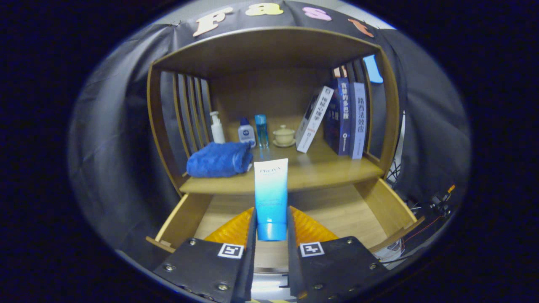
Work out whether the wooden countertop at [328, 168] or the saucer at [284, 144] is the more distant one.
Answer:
the saucer
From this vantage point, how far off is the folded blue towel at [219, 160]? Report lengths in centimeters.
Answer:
32.2 centimeters
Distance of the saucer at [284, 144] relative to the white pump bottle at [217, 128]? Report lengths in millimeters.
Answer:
255 millimeters
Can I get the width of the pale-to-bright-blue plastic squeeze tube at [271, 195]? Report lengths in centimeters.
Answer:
3.5 centimeters
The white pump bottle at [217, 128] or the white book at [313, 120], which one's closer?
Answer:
the white book
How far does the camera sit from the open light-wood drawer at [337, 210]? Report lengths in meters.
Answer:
0.320 meters
